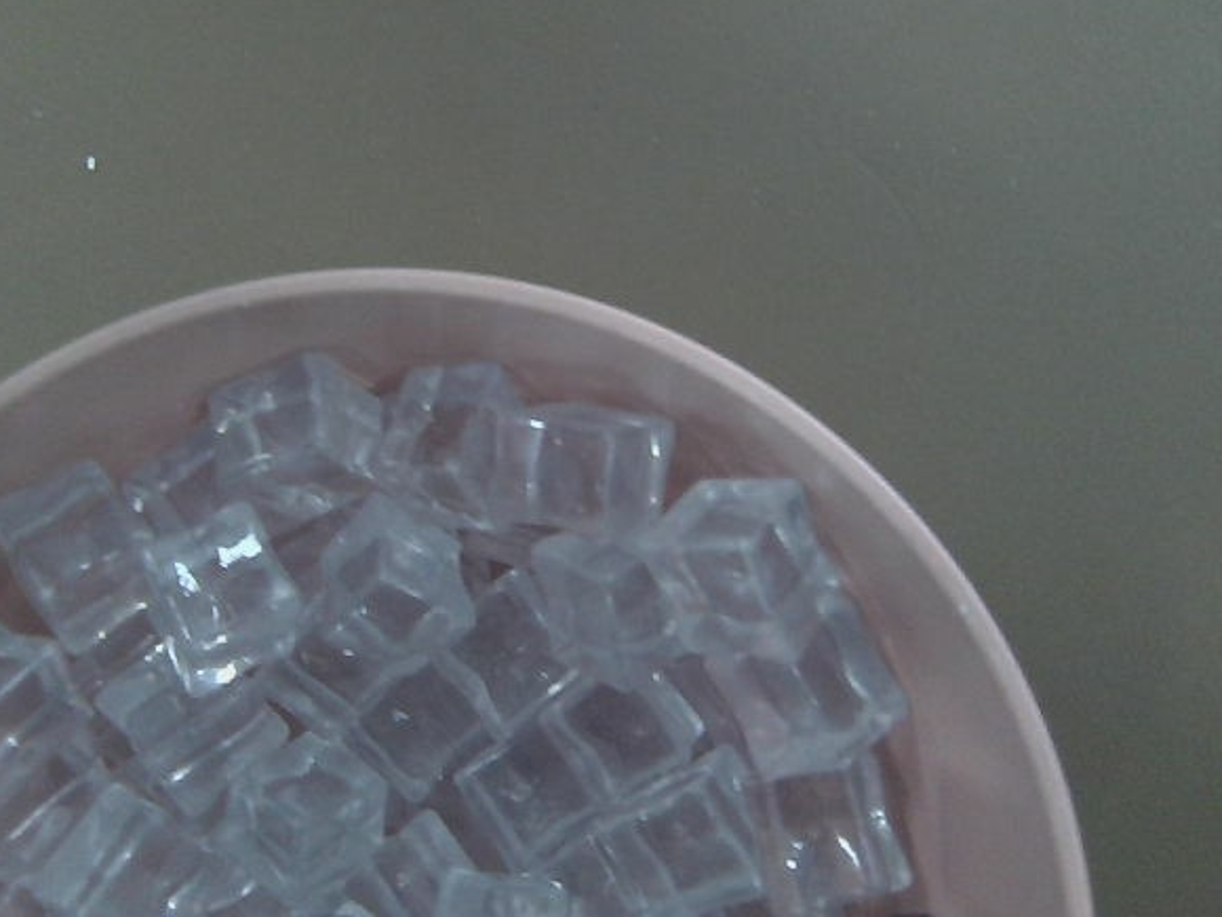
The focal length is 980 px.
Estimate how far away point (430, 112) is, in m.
0.248
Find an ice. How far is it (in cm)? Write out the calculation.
Location: (68, 532)
Endpoints: (33, 486), (126, 616)
Size in pixels = √((126 − 33)² + (616 − 486)²) = 160 px
Actual size ≈ 2.7 cm
Distance from the camera = focal length × actual size / size in pixels = 980 × 2.7 / 160 = 16.5 cm
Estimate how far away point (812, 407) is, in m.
0.239
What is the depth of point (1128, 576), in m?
0.234
